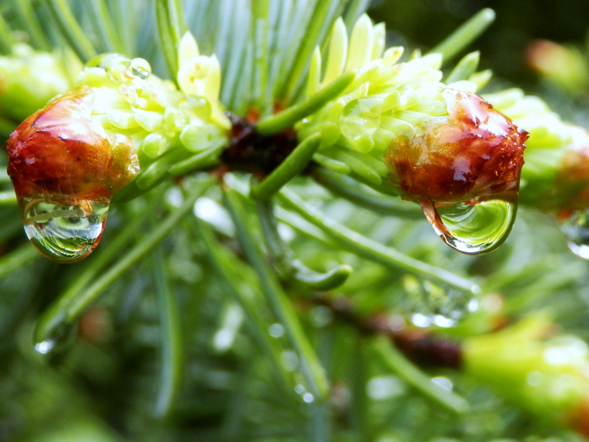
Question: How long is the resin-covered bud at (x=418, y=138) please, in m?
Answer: 0.015 m

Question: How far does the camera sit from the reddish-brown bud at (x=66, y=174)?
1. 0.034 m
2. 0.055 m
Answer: 2.

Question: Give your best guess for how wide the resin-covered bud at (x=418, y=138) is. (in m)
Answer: 0.008 m

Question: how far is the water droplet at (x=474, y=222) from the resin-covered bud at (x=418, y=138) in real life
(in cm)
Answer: 0.6 cm

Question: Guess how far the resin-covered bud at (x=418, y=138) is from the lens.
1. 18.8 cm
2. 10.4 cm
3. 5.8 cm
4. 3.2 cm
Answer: 3.

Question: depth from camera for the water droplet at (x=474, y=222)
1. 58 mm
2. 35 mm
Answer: 1.

